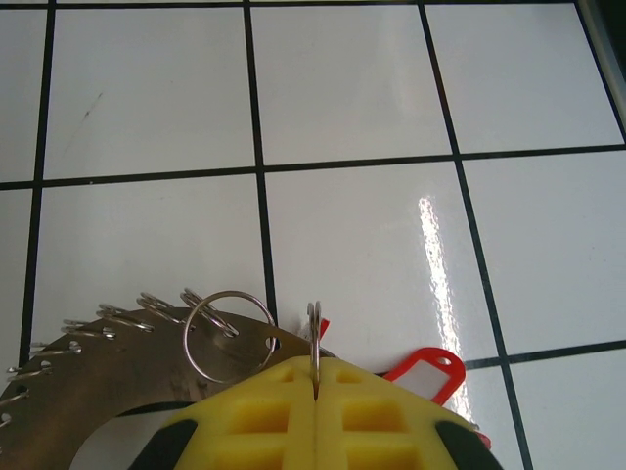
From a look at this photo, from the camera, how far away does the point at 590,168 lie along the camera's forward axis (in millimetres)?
202

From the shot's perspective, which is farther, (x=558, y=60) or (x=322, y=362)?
(x=558, y=60)

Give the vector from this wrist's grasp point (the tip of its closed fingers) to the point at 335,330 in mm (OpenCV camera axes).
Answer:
(9, 6, 74)

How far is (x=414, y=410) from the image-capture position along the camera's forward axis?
0.067m

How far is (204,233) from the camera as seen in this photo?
0.174 m

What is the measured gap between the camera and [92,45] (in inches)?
7.65

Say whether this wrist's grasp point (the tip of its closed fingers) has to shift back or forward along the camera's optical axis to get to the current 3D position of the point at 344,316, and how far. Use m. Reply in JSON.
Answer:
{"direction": "forward", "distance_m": 0.076}

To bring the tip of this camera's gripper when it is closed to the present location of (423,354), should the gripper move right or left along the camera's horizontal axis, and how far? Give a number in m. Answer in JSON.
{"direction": "right", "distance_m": 0.047}

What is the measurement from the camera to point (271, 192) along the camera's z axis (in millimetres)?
182

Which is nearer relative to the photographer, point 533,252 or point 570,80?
point 533,252

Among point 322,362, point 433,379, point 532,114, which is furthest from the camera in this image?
point 532,114

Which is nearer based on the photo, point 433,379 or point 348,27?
point 433,379

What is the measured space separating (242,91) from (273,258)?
0.287 feet

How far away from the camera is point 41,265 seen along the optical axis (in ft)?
0.535

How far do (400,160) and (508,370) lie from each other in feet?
0.357

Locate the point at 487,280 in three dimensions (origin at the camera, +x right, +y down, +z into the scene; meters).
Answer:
(0.083, 0.020, 0.180)

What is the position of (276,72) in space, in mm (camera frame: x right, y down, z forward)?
(-18, -85, 200)

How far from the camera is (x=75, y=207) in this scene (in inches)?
6.74

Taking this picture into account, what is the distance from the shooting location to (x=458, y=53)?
0.215 metres

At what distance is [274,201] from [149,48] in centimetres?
10.5

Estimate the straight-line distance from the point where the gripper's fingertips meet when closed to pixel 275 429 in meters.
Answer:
0.022

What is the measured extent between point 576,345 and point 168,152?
21.0 cm

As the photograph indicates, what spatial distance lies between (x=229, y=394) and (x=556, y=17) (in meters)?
0.277

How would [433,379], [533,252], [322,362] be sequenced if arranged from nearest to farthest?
1. [322,362]
2. [433,379]
3. [533,252]

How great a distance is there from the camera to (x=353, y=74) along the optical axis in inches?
8.04

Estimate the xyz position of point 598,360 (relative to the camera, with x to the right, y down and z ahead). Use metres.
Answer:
(0.131, 0.056, 0.175)

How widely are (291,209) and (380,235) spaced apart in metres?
0.043
